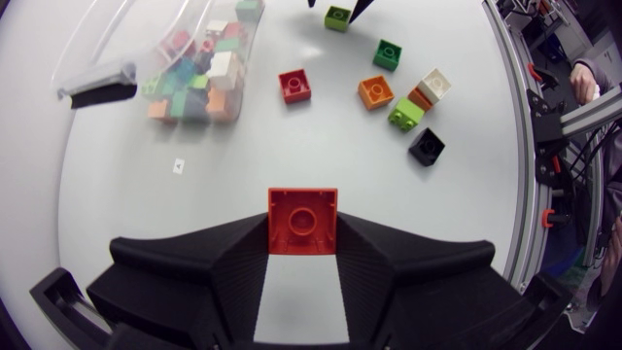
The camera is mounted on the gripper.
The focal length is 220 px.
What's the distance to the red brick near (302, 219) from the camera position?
10.0 cm
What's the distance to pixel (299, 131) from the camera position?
25.1 cm
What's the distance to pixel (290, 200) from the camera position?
10.2 cm
